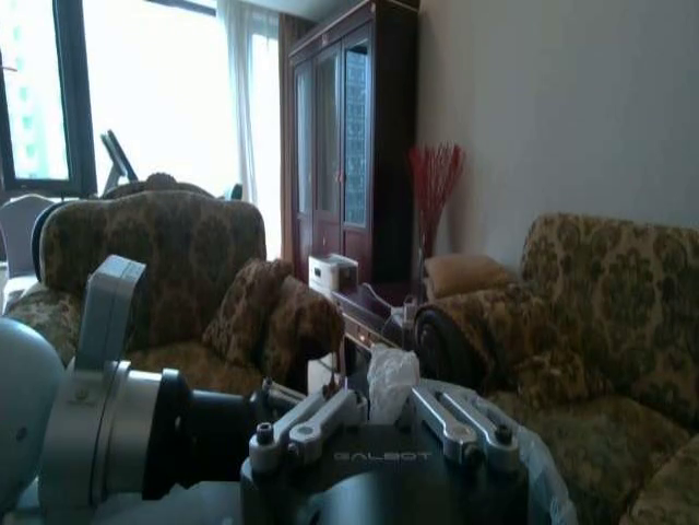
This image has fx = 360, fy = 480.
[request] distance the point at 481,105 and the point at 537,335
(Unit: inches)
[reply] about 53.5 inches
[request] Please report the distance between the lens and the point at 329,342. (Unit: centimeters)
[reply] about 155.4 centimeters
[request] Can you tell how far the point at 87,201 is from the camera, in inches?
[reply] about 62.9 inches
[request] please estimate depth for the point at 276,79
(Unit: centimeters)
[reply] about 384.9 centimeters
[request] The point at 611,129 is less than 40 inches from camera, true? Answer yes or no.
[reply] no
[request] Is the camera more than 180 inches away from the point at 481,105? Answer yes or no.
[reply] no
